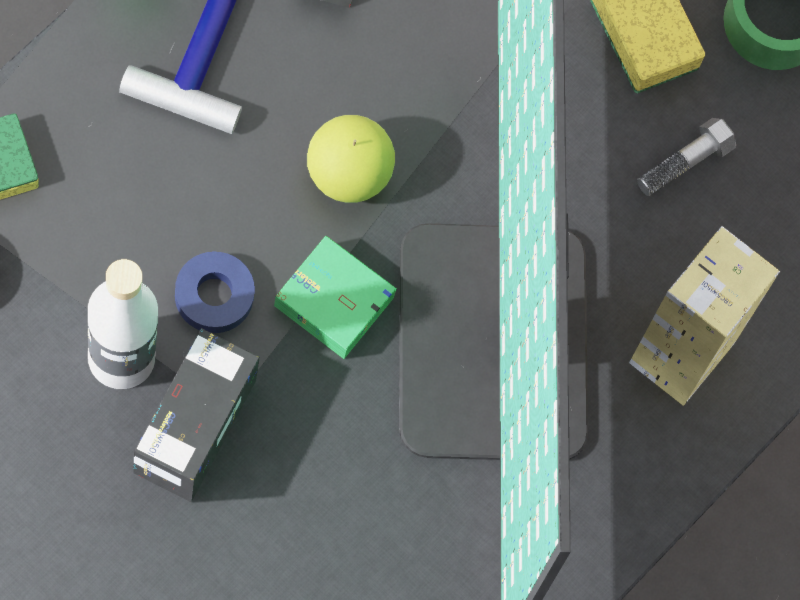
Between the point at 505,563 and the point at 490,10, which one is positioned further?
the point at 490,10

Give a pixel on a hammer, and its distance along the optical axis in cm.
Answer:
[190,76], 300.1 cm

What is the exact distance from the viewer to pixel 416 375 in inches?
116.10

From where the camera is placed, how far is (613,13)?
3.05m

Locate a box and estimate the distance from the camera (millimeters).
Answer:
(334, 297), 2943 millimeters

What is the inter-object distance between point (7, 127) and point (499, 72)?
448 mm

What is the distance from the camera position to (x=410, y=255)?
298.3cm

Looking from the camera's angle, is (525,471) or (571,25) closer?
(525,471)

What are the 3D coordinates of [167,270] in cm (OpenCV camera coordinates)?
(-21.0, -2.7, 296.8)

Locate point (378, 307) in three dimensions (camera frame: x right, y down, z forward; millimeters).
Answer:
(-19, 7, 2944)

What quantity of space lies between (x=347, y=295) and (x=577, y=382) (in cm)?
22.2

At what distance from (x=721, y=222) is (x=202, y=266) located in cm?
48.3

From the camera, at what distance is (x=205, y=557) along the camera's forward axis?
2.89m

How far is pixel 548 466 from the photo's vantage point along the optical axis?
2526 millimetres

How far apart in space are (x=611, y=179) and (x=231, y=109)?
0.36m

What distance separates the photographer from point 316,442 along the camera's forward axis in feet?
9.62

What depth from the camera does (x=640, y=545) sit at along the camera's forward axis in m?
2.93

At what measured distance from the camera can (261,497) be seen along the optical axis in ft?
9.55
